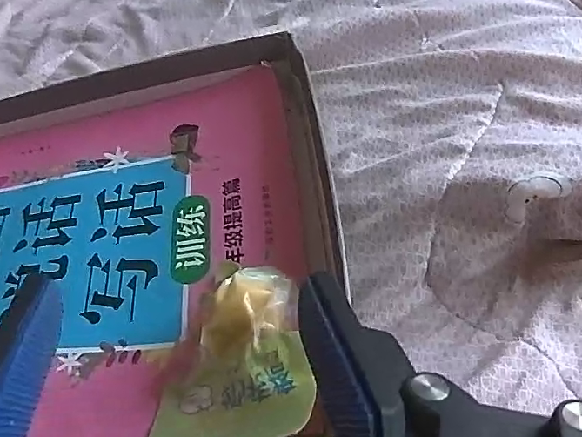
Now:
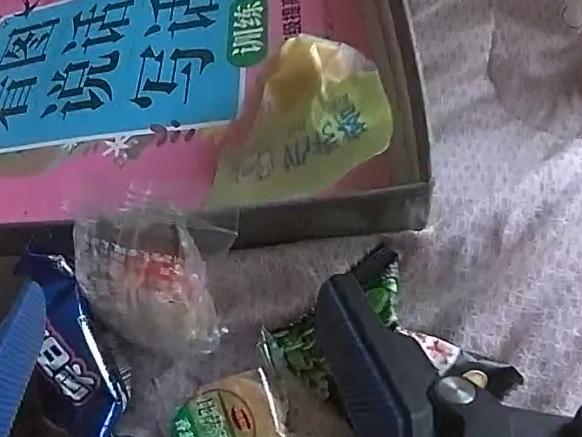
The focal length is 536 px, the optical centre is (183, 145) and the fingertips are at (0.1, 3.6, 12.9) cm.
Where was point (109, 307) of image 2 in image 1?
out of view
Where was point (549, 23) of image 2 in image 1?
[491, 221]
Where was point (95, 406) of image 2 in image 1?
out of view
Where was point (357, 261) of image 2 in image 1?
out of view
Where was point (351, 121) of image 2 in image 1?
[281, 377]
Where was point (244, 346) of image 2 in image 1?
out of view
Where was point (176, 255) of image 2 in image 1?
out of view
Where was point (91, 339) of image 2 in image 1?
out of view
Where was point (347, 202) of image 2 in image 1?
out of view
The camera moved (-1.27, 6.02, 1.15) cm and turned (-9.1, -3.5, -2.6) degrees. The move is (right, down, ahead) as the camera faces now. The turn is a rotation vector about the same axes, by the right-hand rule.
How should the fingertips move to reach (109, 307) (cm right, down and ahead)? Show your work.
Same point in image 1: out of view, so can't triangulate
Depth ≈ 14.8 cm
Right of the camera ≈ -2.1 cm
Down from the camera ≈ 4.7 cm
Offset = (right, down, depth) − fingertips = (-2.1, 4.7, 14.8) − (0.1, 3.6, 12.9) = (-2.2, 1.1, 1.9) cm
Between the fingers? no
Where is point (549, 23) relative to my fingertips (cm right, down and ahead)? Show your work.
Same point in image 1: (491, 221)
Lens distortion: too large to triangulate
Depth ≈ 18.8 cm
Right of the camera ≈ 15.9 cm
Down from the camera ≈ -5.3 cm
Offset = (right, down, depth) − fingertips = (15.9, -5.3, 18.8) − (0.1, 3.6, 12.9) = (15.8, -8.9, 5.9) cm
Between the fingers? no
